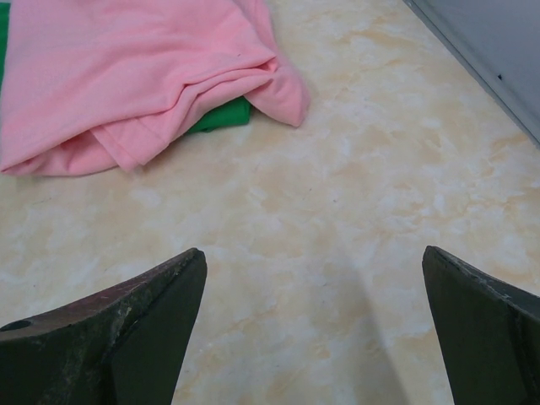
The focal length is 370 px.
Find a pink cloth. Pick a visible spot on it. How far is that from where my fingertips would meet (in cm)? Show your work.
Where the fingertips would meet: pixel (314, 255), depth ≈ 14.9 cm
Pink cloth: pixel (123, 67), depth ≈ 27.9 cm
Ahead = object depth - fingertip depth = 27.9 - 14.9 = 13.0 cm
Right of the fingertips ≈ -15.1 cm
Down from the fingertips ≈ -12.7 cm
Straight-line distance = √(ahead² + right² + down²) = √(13.0² + (-15.1)² + (-12.7)²) = 23.6 cm
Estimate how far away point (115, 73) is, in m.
0.275
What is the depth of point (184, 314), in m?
0.124
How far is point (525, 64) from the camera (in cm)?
35.2
